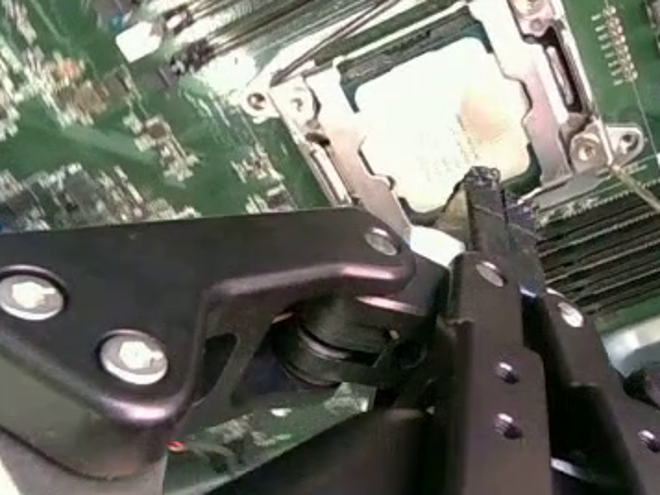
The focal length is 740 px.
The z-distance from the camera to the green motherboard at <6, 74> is 227 mm.
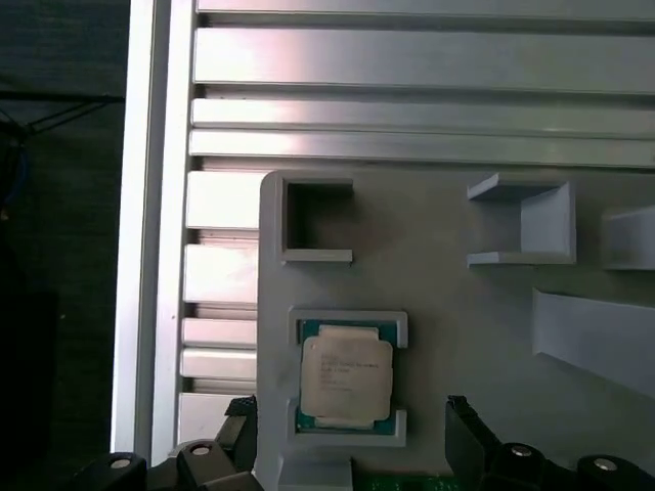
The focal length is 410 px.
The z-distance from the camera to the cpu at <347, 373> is 192 mm.
